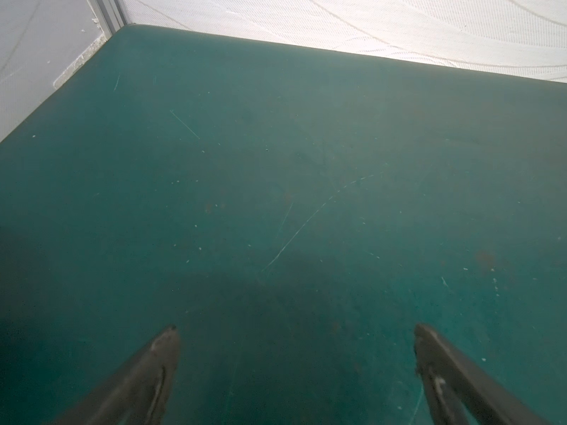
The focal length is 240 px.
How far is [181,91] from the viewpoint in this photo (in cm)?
26.5

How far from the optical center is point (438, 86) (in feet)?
0.982

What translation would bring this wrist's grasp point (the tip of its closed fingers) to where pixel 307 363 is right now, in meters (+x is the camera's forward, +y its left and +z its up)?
(0.041, -0.009, -0.031)

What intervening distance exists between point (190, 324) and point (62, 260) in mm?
95

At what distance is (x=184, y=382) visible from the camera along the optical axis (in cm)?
13.1

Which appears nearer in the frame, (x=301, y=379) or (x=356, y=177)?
(x=301, y=379)

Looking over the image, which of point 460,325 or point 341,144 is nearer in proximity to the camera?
point 460,325

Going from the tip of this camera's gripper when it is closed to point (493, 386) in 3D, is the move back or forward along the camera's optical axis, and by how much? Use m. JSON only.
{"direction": "back", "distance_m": 0.032}

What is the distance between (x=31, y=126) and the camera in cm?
22.8

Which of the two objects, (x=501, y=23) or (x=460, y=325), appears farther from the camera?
(x=501, y=23)

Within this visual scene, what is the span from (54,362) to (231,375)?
9.3 cm

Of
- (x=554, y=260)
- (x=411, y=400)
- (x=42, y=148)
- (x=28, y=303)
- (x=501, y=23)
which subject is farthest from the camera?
(x=501, y=23)

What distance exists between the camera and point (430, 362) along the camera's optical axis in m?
0.084

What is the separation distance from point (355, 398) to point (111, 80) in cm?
35.3

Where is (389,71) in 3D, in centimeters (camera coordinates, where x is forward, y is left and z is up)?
(31.1, -14.4, 17.9)

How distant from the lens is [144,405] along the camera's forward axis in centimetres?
8.4

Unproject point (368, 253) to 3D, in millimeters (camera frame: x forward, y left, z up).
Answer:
(172, -63, -28)

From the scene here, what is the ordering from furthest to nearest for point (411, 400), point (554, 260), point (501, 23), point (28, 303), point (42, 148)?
point (501, 23)
point (42, 148)
point (554, 260)
point (28, 303)
point (411, 400)

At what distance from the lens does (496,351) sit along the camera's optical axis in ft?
0.459

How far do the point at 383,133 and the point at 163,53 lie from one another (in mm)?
287

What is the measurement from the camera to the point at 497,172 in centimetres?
22.0

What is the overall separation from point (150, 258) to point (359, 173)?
0.575 ft

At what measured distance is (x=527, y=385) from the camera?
13.1 centimetres

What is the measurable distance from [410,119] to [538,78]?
0.868ft

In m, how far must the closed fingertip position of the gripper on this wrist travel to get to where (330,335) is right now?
0.058

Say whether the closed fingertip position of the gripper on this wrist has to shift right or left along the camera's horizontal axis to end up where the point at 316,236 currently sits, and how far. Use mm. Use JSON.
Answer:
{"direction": "right", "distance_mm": 20}

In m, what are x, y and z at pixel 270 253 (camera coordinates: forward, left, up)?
(0.170, 0.009, -0.027)
